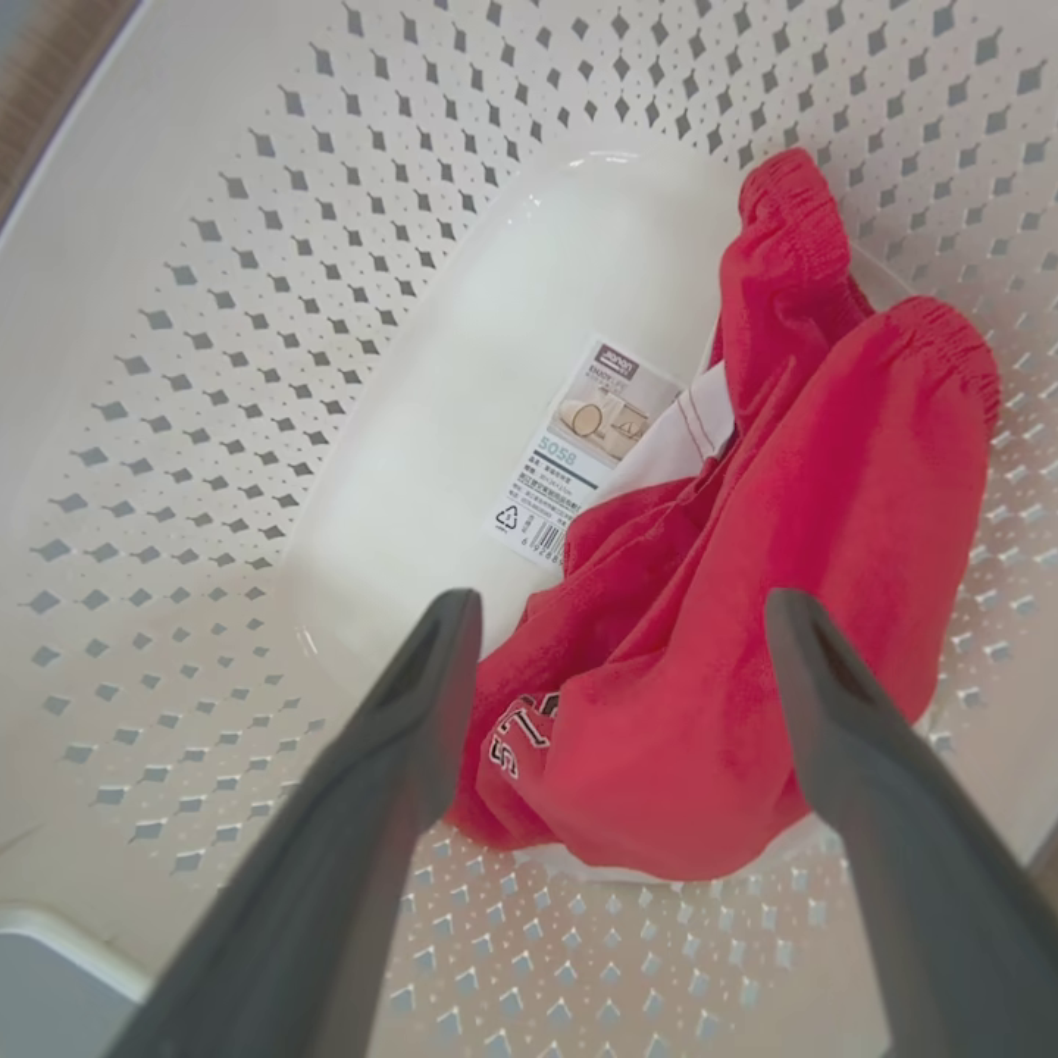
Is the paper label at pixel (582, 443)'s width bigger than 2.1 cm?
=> Yes
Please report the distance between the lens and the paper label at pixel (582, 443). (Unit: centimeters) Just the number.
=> 27.7
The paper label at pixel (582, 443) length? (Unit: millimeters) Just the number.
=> 87
